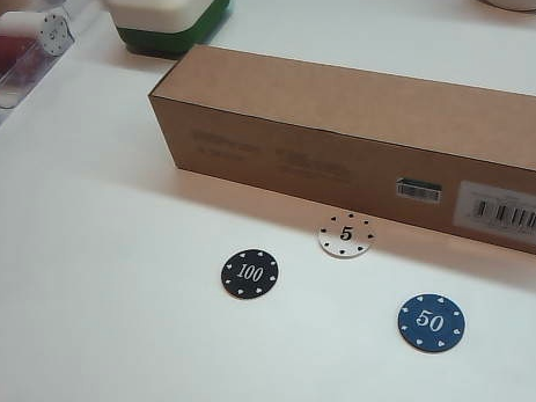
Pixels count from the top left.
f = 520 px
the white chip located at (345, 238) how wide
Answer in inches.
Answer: My estimate is 1.4 inches.
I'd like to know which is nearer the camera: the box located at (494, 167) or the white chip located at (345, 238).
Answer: That's the box.
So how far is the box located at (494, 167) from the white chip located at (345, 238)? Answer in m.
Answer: 0.105 metres
